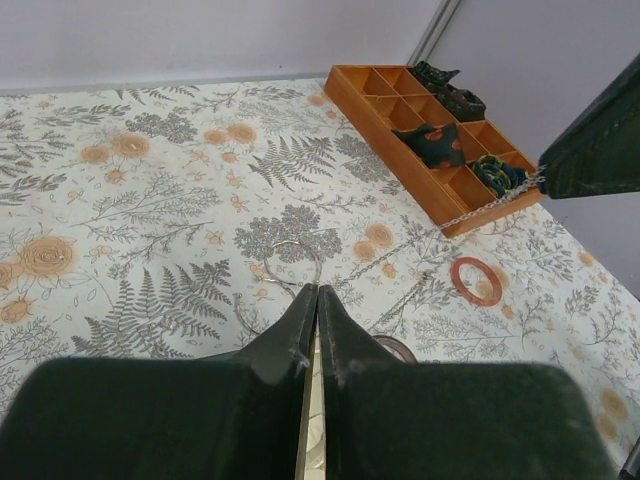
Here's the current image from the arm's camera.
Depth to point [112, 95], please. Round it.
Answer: 50 centimeters from the camera.
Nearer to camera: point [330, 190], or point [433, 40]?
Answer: The nearer one is point [330, 190].
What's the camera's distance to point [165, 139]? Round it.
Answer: Estimated at 49 centimeters.
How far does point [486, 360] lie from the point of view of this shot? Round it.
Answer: Maybe 45 centimeters.
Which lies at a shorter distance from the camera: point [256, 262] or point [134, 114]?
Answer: point [256, 262]
